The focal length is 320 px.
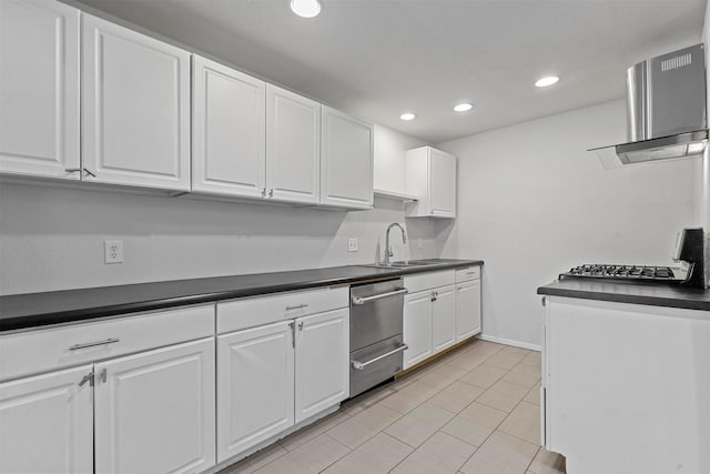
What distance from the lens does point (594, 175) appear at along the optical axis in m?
2.92

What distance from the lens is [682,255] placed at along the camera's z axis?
1604mm

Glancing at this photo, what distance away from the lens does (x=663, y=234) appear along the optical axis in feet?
8.49

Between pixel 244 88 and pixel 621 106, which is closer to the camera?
pixel 244 88

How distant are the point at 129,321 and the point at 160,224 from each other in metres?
0.76

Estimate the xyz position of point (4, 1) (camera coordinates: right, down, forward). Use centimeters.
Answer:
(-132, -88, 120)

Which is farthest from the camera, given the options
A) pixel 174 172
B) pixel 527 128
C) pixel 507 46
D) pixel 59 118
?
pixel 527 128

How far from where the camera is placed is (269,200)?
208cm

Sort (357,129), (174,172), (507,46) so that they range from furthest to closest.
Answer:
(357,129) → (507,46) → (174,172)

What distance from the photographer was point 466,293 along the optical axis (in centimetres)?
337

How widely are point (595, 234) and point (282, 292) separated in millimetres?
2854

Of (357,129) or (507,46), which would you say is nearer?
(507,46)

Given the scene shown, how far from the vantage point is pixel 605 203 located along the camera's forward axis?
2863mm

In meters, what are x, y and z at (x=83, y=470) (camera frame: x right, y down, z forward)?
(-0.99, 0.85, 1.16)

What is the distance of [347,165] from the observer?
2.52 meters

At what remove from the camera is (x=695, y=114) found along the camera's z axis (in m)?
1.71

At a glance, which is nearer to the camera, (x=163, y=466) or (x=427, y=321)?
(x=163, y=466)

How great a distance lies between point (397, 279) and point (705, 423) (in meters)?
1.66

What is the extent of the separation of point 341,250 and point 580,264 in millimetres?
2262

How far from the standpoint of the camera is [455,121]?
3334 mm

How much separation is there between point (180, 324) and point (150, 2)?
1.61 meters

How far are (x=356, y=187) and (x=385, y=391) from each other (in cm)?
162

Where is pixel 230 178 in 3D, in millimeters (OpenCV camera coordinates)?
(-727, -342, 1854)
